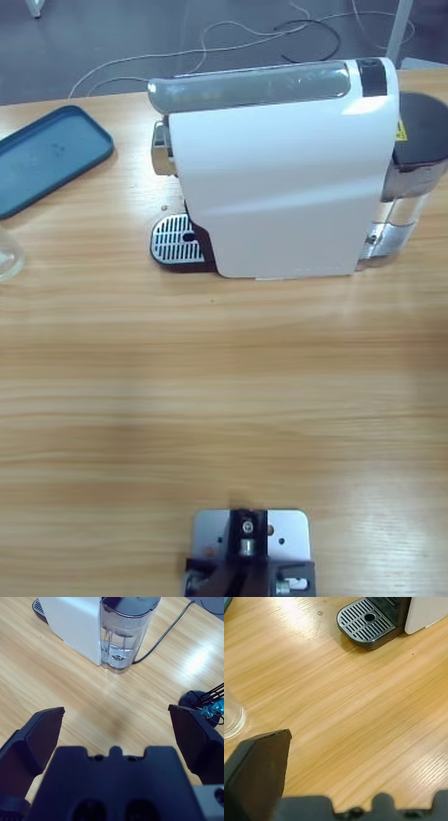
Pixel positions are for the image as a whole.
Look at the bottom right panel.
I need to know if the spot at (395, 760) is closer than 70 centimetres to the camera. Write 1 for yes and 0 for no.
1
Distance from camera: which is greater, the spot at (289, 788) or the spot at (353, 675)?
the spot at (353, 675)
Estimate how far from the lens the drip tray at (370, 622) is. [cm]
40.7 centimetres
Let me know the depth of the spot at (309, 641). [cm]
42.4 centimetres
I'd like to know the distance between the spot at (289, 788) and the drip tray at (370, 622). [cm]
29.4 centimetres
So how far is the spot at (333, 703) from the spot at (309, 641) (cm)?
12.5 centimetres
